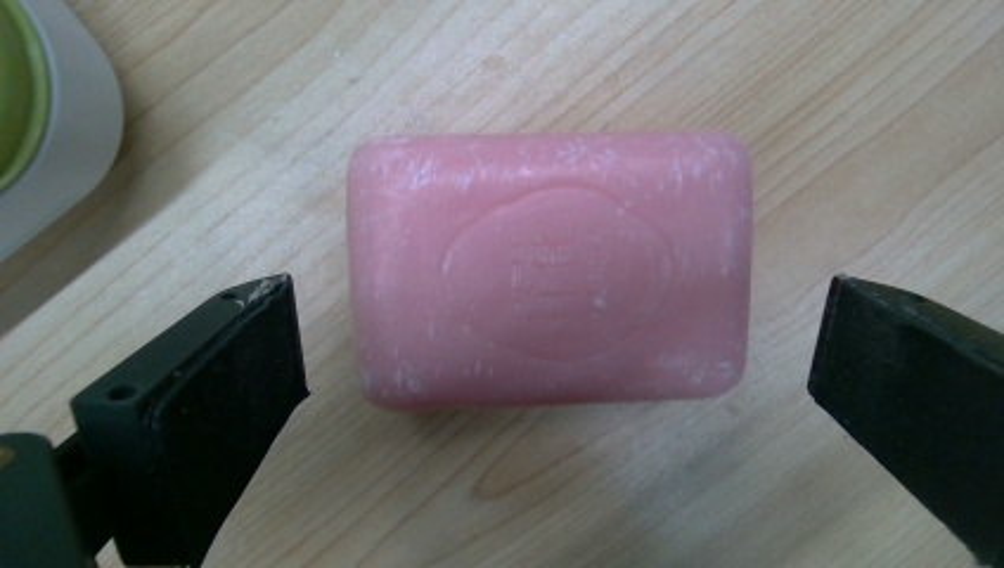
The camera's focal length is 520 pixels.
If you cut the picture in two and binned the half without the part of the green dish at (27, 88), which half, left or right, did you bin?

right

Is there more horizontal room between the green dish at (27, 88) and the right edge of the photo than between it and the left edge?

yes

